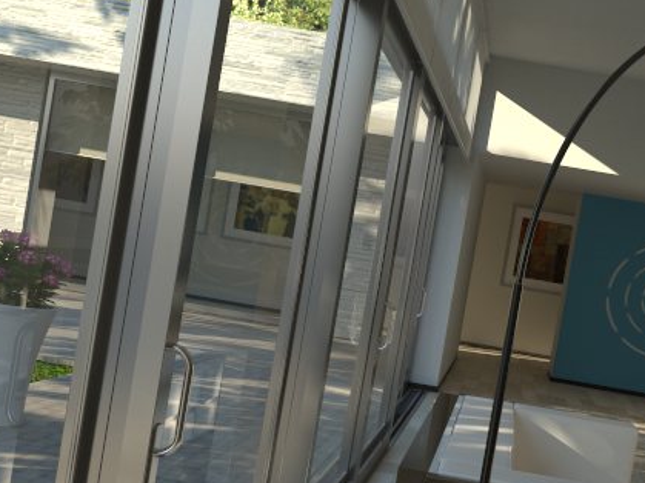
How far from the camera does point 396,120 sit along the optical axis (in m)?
6.03

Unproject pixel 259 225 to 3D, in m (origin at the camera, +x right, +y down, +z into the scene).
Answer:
(-0.17, -0.04, 3.77)

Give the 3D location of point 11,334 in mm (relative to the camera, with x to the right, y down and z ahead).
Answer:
(-505, 154, 2295)

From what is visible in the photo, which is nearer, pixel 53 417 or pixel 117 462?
pixel 53 417

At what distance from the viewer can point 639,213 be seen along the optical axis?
50.3 feet

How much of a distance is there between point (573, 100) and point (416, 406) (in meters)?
3.25

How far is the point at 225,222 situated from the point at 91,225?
747mm

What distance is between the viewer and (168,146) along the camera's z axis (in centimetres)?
277

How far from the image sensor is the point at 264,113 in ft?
11.8

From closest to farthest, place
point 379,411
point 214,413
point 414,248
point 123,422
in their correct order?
point 123,422
point 214,413
point 379,411
point 414,248

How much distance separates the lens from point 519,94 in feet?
39.8

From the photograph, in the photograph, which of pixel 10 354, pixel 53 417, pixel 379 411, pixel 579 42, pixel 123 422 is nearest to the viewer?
pixel 10 354

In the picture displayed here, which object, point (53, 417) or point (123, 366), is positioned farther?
point (123, 366)

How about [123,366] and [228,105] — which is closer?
[123,366]

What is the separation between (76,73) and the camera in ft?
7.89

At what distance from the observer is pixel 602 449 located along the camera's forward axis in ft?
18.5

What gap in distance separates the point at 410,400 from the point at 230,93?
8.43 meters

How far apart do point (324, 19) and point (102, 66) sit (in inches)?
71.4

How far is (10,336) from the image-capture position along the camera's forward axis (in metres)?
2.29

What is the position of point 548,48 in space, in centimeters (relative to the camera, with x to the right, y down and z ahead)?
(186, -159, 1118)

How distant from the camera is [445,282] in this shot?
480 inches

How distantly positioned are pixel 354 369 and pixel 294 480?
1.46 meters

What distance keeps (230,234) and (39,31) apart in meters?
1.26
